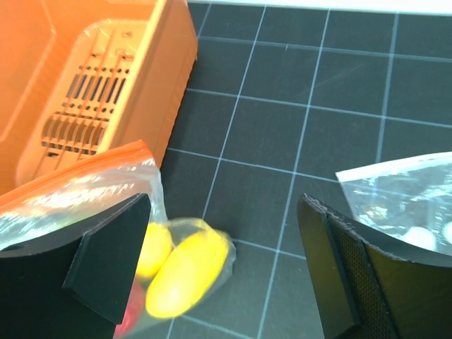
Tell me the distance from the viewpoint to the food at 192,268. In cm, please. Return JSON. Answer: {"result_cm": 31.1}
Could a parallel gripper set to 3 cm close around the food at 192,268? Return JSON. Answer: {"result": false}
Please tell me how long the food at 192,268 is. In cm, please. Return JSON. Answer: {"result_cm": 11.4}
